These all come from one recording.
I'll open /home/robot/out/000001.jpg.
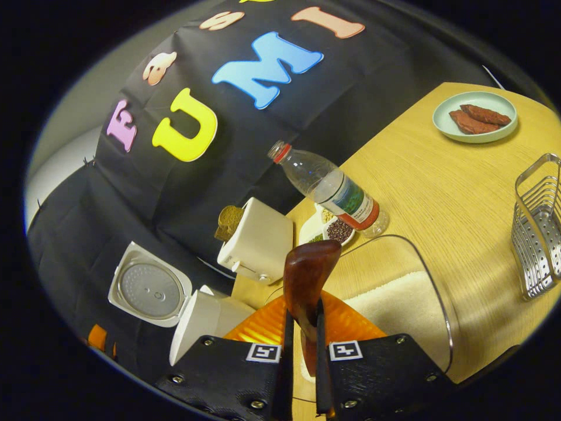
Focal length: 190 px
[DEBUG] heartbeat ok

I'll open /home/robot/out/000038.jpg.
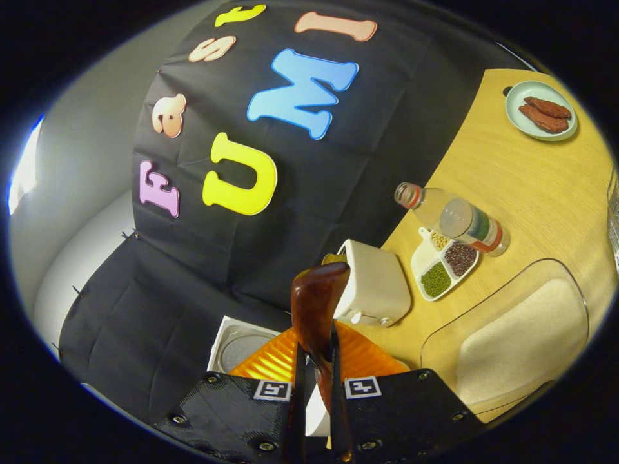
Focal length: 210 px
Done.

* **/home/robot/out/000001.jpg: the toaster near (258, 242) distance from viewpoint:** 41.1 centimetres
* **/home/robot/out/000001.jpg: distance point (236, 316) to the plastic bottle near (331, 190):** 27.3 centimetres
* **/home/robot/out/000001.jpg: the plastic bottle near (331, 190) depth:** 24.2 centimetres
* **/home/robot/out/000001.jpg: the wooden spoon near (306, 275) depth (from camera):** 8.7 centimetres
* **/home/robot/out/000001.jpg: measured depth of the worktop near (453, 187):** 18.8 centimetres
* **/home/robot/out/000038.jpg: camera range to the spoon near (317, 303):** 8.7 centimetres
